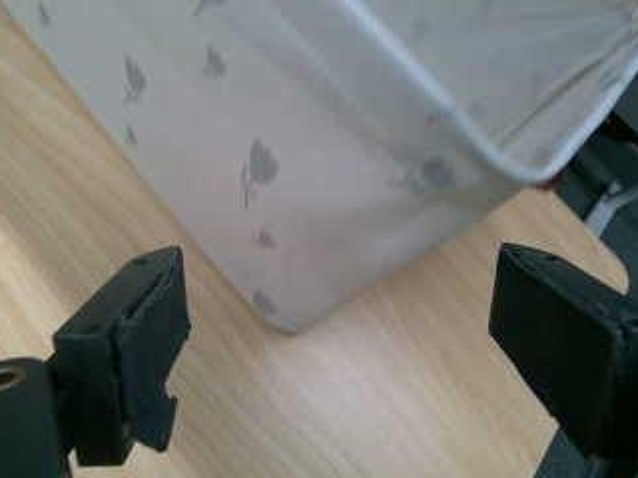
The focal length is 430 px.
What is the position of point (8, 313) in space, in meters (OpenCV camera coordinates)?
(-0.167, 0.040, 0.226)

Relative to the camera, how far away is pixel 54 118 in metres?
0.283

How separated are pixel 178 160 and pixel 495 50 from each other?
0.283 meters

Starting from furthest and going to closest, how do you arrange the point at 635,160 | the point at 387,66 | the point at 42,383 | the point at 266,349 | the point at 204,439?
the point at 635,160 → the point at 266,349 → the point at 204,439 → the point at 387,66 → the point at 42,383

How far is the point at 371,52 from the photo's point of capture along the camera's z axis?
0.125 meters

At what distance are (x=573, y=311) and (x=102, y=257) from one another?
0.252 m

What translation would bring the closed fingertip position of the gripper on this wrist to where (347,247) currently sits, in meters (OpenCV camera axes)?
(0.007, -0.003, 0.075)

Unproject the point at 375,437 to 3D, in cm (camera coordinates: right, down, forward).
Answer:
(3.5, 12.5, 27.3)

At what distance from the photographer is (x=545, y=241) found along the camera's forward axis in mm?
404

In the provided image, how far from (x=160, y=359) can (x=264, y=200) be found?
0.126 metres

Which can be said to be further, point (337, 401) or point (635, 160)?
point (635, 160)

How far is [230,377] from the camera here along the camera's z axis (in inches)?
10.07

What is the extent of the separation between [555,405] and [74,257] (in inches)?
10.03

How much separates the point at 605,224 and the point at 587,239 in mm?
1424

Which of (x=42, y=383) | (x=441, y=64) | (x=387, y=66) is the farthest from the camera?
(x=441, y=64)

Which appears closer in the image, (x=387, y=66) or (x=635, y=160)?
(x=387, y=66)

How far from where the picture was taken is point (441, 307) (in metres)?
0.333

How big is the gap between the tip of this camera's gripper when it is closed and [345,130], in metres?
0.056

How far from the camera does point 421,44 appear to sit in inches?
15.95

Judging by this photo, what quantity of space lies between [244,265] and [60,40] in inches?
7.14

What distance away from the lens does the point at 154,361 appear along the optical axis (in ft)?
0.257

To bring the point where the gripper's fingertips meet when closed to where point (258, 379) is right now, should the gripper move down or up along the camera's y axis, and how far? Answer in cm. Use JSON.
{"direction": "down", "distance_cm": 7.9}

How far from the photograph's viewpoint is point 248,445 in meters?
0.244

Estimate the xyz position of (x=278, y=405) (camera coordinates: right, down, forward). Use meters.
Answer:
(-0.025, 0.100, 0.259)

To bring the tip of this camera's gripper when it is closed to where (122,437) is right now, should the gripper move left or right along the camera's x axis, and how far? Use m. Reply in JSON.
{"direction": "left", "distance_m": 0.036}

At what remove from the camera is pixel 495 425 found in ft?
1.009

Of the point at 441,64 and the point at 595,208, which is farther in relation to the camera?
the point at 595,208
